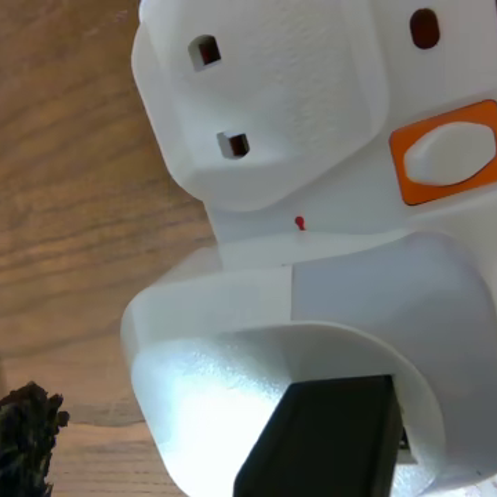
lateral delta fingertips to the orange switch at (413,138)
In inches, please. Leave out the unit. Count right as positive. +1
